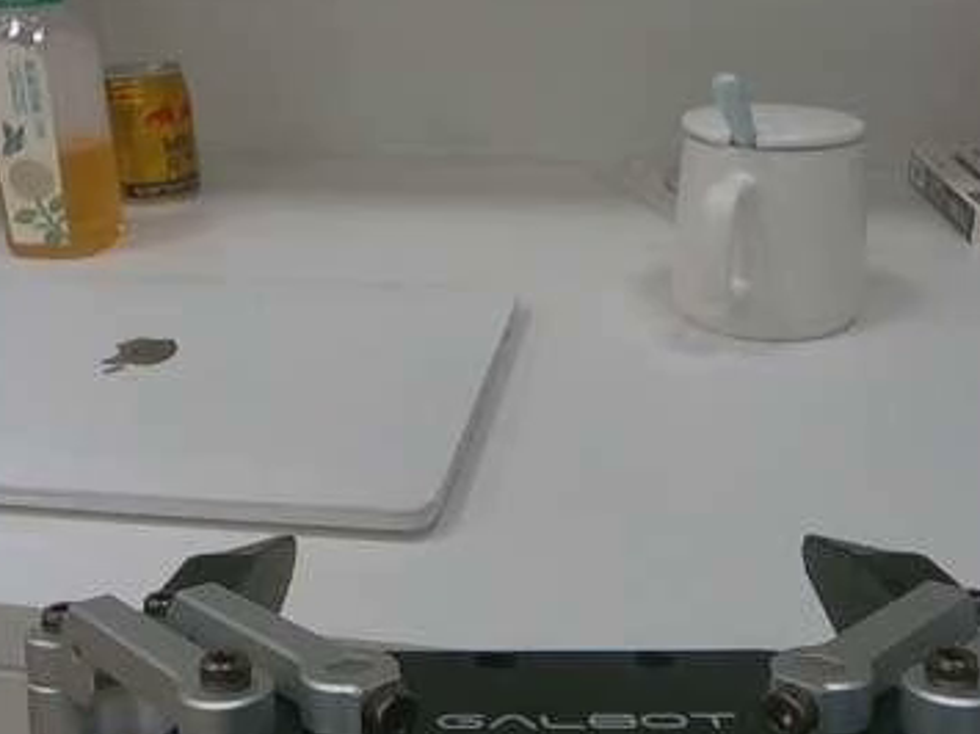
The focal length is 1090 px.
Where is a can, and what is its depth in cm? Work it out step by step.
Pixel: (144, 92)
Endpoints: (144, 61), (161, 195)
Apparent span = sqrt((161 - 144)^2 + (195 - 61)^2) = 135 px
Physical span ≈ 9.0 cm
Distance from the camera = focal length * physical span / apparent span = 1090 * 9.0 / 135 = 72.7 cm
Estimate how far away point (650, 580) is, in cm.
33.3
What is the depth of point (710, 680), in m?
0.145
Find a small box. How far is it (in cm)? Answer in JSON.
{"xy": [973, 183], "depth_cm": 66.2}
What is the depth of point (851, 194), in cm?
48.9
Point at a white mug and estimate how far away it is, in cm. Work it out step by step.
Pixel: (771, 216)
Endpoints: (677, 222), (865, 222)
Apparent span = 865 - 677 = 188 px
Physical span ≈ 8.5 cm
Distance from the camera = focal length * physical span / apparent span = 1090 * 8.5 / 188 = 49.3 cm
